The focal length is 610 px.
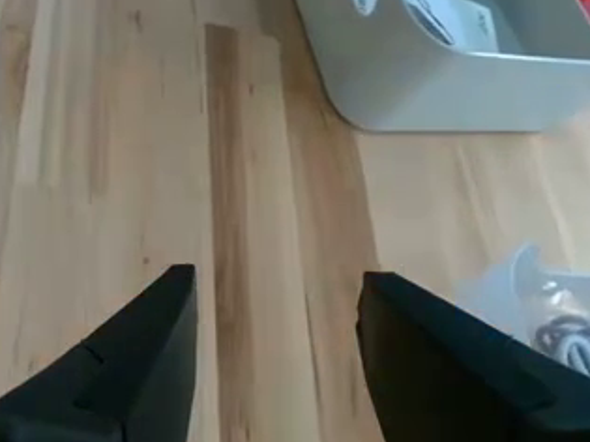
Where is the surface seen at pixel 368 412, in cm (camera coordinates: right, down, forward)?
(3.0, 8.1, 26.8)

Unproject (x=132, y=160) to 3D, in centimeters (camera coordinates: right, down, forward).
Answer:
(-7.3, -2.7, 26.4)

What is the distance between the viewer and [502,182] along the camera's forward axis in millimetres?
373

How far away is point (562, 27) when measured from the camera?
1.367 feet

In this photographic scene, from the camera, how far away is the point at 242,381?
0.248m

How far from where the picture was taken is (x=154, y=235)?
25.5 centimetres

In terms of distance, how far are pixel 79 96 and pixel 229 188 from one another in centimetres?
8.0

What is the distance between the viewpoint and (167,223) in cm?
26.0

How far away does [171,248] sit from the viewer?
0.256 m

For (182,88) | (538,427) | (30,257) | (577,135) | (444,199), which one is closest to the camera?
(538,427)

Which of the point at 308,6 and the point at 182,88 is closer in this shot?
the point at 182,88

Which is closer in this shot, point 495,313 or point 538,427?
point 538,427

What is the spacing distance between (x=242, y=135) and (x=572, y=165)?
0.761 feet

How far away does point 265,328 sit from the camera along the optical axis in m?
0.261

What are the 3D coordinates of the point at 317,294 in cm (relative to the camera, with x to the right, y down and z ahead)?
(0.9, 3.3, 28.0)

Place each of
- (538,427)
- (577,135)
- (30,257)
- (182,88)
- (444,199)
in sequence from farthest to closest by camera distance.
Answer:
(577,135) > (444,199) > (182,88) > (30,257) > (538,427)

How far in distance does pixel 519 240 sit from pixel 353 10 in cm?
15.9

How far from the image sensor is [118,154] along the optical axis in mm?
262

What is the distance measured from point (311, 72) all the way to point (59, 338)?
19.9 cm

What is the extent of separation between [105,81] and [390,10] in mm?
136

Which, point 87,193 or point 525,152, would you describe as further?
point 525,152

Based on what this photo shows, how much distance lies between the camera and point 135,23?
29.7cm

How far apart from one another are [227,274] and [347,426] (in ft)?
0.261
